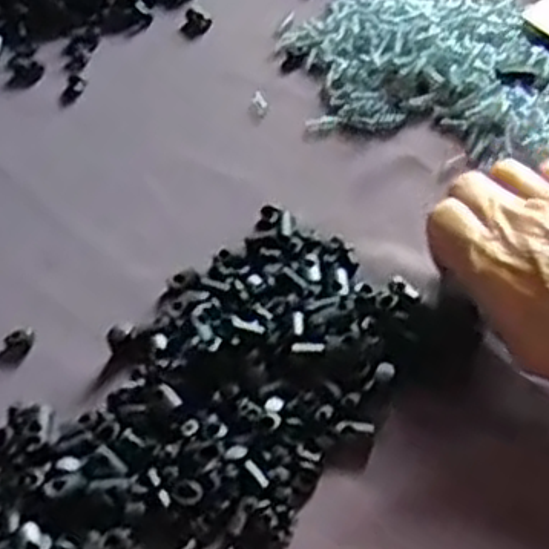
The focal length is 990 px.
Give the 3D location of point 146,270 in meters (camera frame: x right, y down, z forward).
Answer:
(-0.057, -0.003, 0.462)

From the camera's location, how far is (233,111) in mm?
532

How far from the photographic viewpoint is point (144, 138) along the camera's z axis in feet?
1.719

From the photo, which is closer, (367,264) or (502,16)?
(367,264)

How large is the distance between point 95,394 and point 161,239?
0.086m

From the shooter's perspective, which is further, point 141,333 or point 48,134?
point 48,134

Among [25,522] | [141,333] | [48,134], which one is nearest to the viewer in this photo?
[25,522]

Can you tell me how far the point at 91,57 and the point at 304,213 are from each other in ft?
0.558

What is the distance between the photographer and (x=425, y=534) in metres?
0.371

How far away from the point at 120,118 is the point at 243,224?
0.103m

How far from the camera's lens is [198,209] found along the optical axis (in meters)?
0.487

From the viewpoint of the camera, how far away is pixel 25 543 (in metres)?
0.372

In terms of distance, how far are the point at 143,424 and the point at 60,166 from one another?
168mm

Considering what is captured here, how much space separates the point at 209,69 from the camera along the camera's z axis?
55.5 cm

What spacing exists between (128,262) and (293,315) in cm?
8.9

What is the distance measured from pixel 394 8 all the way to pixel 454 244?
0.207 m

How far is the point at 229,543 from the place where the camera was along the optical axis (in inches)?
14.68

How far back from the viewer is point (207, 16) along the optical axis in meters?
0.578

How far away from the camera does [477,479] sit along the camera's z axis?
38.2 cm

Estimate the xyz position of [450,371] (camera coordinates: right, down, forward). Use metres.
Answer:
(0.073, 0.040, 0.411)

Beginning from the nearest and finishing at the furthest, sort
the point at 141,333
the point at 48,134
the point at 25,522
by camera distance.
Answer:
the point at 25,522 < the point at 141,333 < the point at 48,134

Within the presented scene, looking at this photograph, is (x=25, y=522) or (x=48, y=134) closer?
(x=25, y=522)

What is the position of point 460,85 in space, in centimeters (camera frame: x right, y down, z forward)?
(9.8, -10.0, 51.3)
